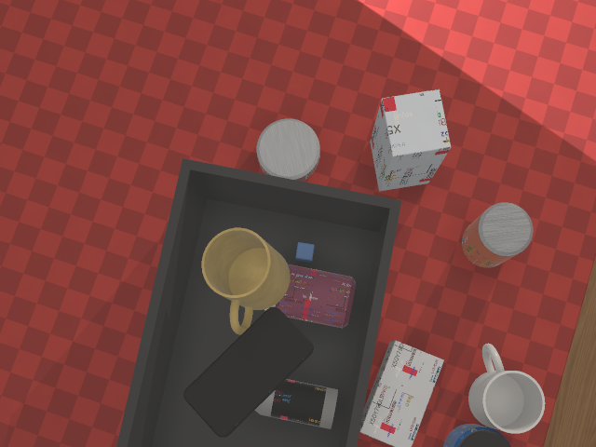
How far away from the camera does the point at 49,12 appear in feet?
3.989

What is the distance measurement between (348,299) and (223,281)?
0.519 feet

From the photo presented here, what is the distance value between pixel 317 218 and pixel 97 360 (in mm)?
346

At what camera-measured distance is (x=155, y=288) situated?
0.975m

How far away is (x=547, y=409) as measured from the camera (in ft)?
3.650

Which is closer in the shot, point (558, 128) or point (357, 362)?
point (357, 362)

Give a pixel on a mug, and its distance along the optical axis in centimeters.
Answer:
(243, 271), 108.4 centimeters

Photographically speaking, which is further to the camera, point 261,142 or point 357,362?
point 261,142

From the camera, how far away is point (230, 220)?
1.158 meters

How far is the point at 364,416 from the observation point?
105.7 cm

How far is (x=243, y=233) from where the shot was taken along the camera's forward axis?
1.006 metres

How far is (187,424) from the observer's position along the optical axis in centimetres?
111.1

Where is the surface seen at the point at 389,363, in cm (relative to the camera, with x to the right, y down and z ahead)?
(11.3, 17.2, 105.0)

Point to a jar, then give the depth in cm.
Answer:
(318,296), 107.1 cm

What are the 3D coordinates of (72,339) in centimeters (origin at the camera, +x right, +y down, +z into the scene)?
(-30.0, 15.4, 113.5)

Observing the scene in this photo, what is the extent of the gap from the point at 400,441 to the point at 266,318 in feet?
0.728

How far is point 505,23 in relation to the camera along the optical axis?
120.5cm

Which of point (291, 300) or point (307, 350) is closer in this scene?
point (307, 350)

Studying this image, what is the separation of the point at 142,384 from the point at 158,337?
6.4cm
